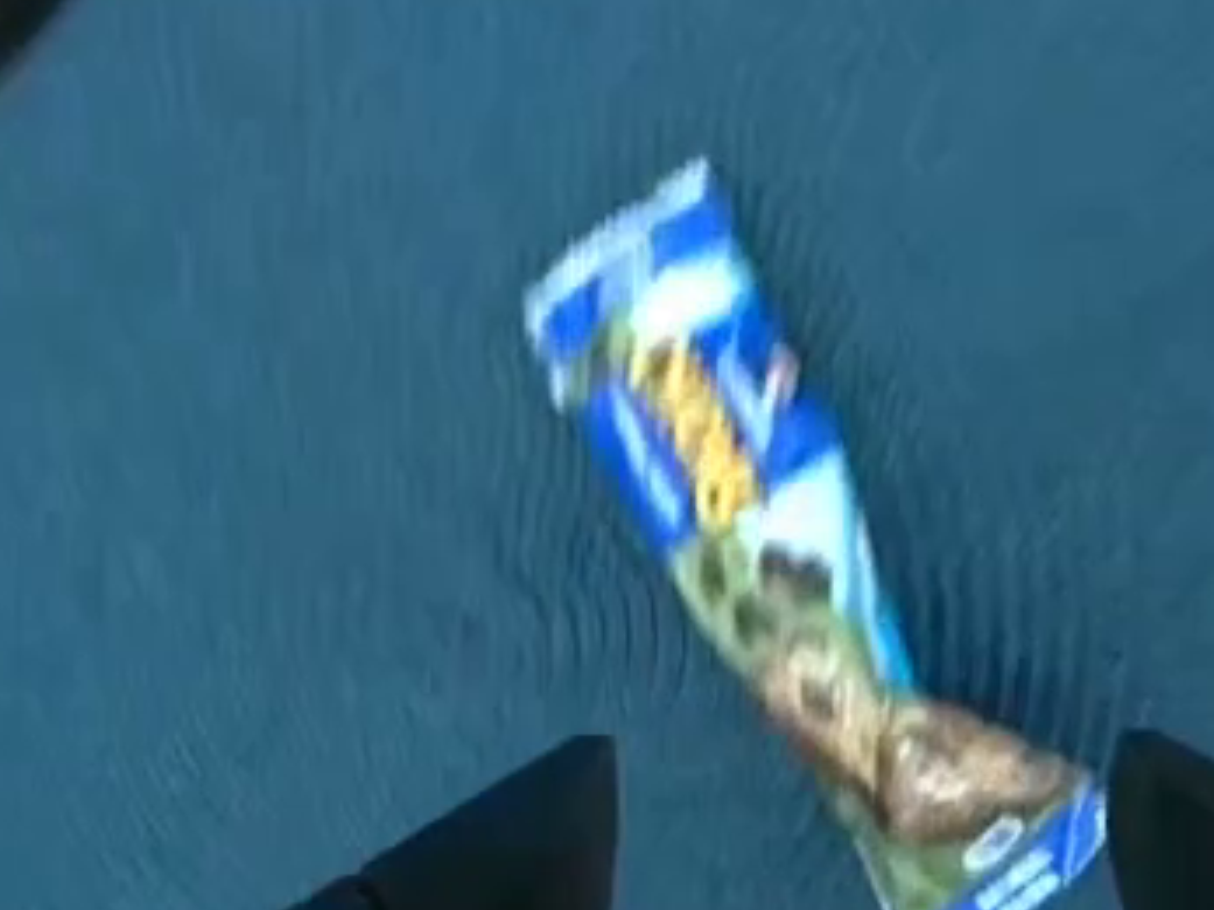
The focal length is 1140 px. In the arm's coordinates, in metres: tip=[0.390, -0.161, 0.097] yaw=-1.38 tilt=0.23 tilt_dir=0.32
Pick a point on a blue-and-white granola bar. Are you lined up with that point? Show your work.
Blue-and-white granola bar: pixel (809, 635)
Going straight down, the gripper lands at: (845, 645)
Error right in the picture ≈ -0.006 m
Error up in the picture ≈ 0.002 m
Picture right, in the arm's axes = (cos(yaw), sin(yaw)) = (cos(-1.38), sin(-1.38)) = (0.190, -0.982)
Picture up, in the arm's axes = (-sin(yaw), cos(yaw)) = (0.982, 0.190)
Move = error right · picture right + error up · picture up = -0.006 · (0.190, -0.982) + 0.002 · (0.982, 0.190) = (0.001, 0.006) m
Target = tip + move = (0.390, -0.161) + (0.001, 0.006) = (0.391, -0.155) m
Distance to move = √(0.001² + 0.006²) = 0.006 m
Lined up (within 0.02 m)? 0.006 < 0.02, so yes
